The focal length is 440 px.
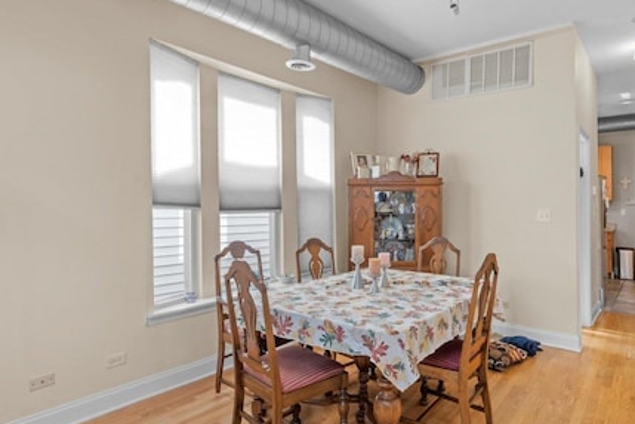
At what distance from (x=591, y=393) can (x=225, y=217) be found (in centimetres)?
312

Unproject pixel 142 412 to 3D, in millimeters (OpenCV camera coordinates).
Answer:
(-1112, 1291, 2992)

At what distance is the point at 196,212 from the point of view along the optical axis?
365 cm

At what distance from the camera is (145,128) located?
320 cm

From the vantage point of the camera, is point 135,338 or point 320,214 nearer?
point 135,338

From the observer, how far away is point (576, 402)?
9.36ft

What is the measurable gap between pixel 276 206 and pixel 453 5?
2.29 m

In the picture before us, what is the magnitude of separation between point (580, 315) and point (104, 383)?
160 inches

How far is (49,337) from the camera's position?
9.02ft

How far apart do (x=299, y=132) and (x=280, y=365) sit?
102 inches

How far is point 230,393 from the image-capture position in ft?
10.7

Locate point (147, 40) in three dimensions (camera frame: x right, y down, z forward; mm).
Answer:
(-1175, -1198, 3177)

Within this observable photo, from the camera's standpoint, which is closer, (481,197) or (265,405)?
(265,405)

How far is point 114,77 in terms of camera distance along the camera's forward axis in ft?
9.89

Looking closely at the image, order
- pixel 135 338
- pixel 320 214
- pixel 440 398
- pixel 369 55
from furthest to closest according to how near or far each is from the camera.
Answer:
pixel 320 214
pixel 369 55
pixel 135 338
pixel 440 398

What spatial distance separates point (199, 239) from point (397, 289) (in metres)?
1.69

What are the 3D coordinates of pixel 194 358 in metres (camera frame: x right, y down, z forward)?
(-0.93, 1.12, 3.53)

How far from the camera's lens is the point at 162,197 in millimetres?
3348

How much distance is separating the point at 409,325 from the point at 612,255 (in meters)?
7.41

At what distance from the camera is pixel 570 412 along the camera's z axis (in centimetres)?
271

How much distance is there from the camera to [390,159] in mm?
4640

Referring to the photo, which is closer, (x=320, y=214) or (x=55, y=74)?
(x=55, y=74)

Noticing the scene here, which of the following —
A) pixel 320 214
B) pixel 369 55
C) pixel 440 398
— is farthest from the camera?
pixel 320 214
